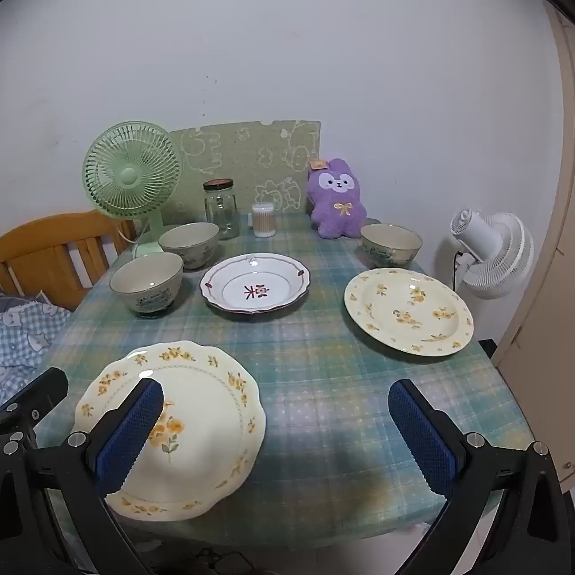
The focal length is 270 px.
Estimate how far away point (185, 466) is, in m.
0.22
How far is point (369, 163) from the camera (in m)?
0.65
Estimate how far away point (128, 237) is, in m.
0.71
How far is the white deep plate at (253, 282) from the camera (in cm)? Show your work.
Actual size: about 17.1 cm
Edges: (201, 283), (308, 283)
Size in the image = 308 - 201 = 107 px
Distance = focal length * actual size / size in the image = 270 * 17.1 / 107 = 43.1 cm
